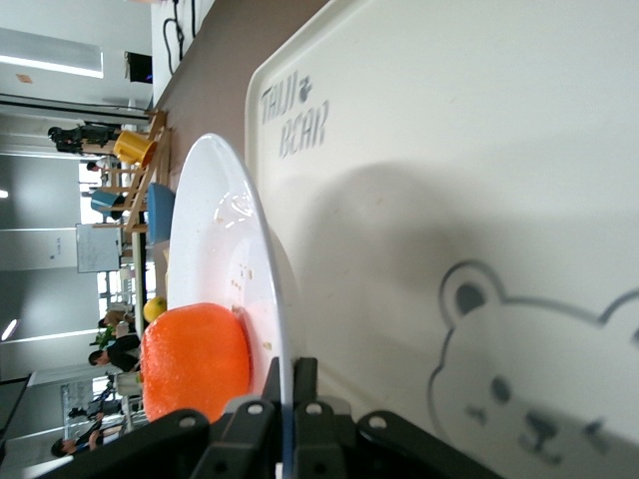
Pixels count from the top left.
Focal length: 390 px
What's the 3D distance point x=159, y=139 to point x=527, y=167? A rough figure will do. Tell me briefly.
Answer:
That's roughly 88cm.
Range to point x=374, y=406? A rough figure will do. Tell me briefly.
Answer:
About 22cm.
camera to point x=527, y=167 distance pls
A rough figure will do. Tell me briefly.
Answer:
It's roughly 14cm from the lens.
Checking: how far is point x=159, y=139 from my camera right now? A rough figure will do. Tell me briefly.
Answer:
Its depth is about 87cm.
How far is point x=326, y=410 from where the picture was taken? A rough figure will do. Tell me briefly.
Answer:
Somewhere near 12cm.
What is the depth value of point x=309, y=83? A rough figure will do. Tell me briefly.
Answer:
Looks like 28cm.
